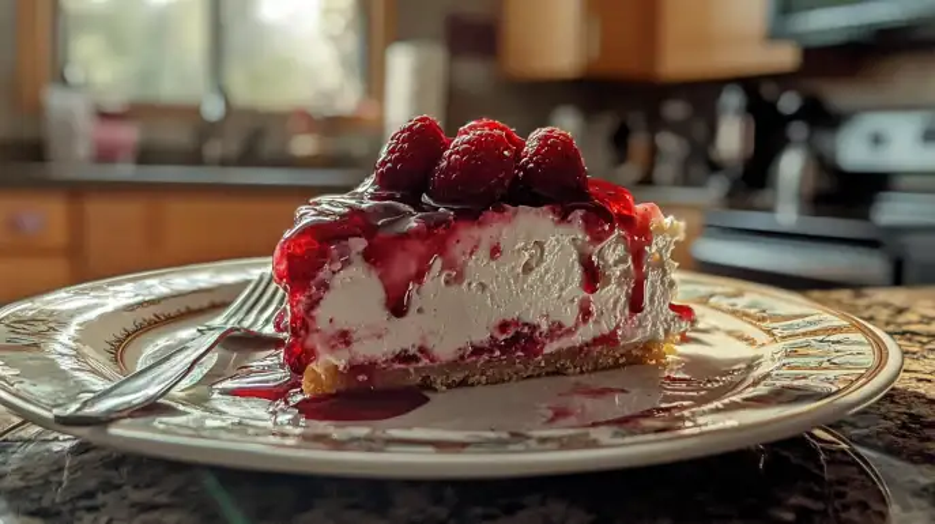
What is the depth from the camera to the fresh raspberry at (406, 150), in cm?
35.5
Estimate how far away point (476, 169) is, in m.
0.349
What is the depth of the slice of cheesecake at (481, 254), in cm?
35.5
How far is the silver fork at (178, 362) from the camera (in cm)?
28.6
